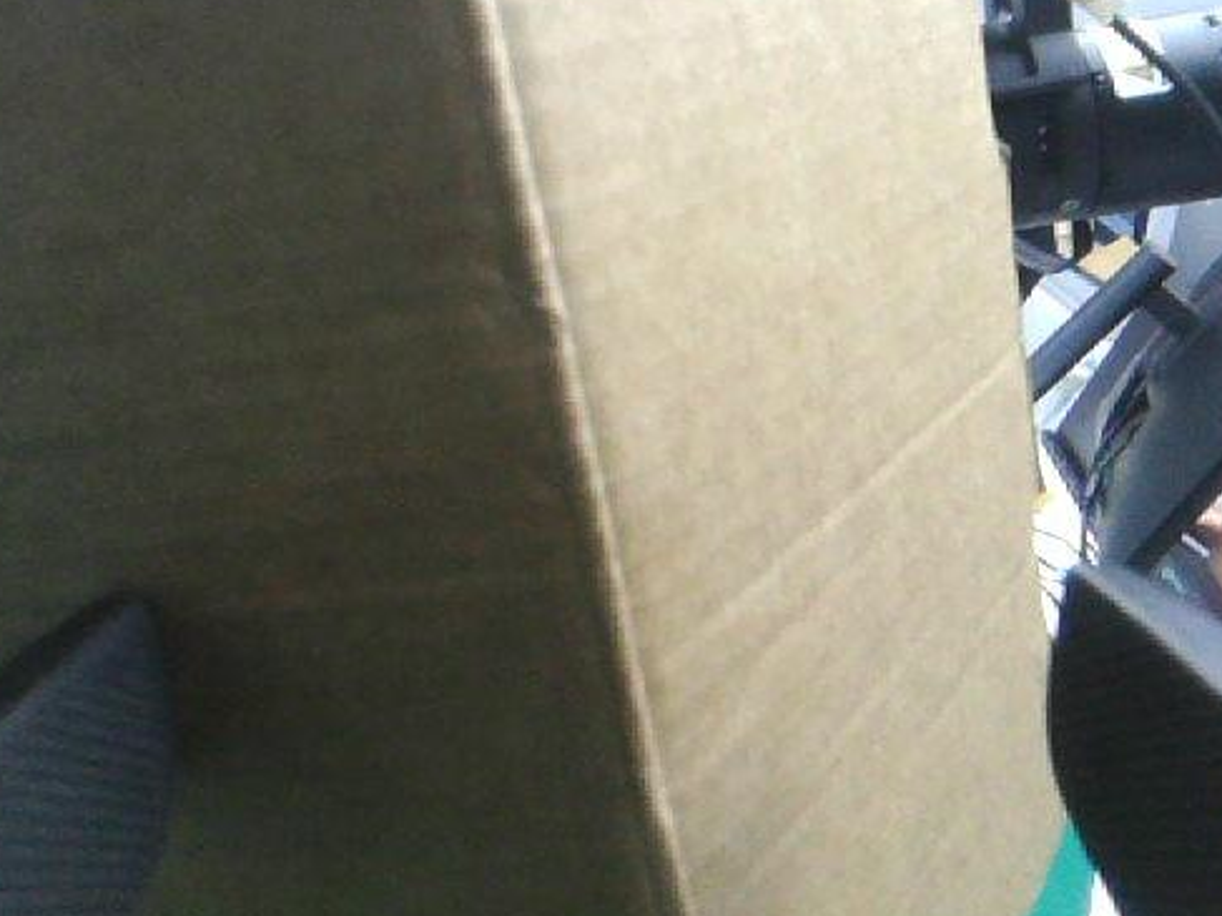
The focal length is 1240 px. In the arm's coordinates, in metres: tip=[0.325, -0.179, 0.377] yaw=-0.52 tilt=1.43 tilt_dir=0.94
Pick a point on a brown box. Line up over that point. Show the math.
Brown box: pixel (422, 244)
Going straight down, the gripper lands at: (611, 670)
Gap right in the picture ≈ -0.039 m
Gap up in the picture ≈ 0.003 m
Picture right, in the arm's axes = (cos(yaw), sin(yaw)) = (cos(-0.52), sin(-0.52)) = (0.868, -0.497)
Picture up, in the arm's axes = (-sin(yaw), cos(yaw)) = (0.497, 0.868)
Move = gap right × picture right + gap up × picture up = -0.039 × (0.868, -0.497) + 0.003 × (0.497, 0.868) = (-0.032, 0.022) m
Target = tip + move = (0.325, -0.179) + (-0.032, 0.022) = (0.293, -0.157) m
Distance to move = √((-0.032)² + 0.022²) = 0.039 m
Lined up before moving (within 0.02 m)? 0.039 ≥ 0.02, so no
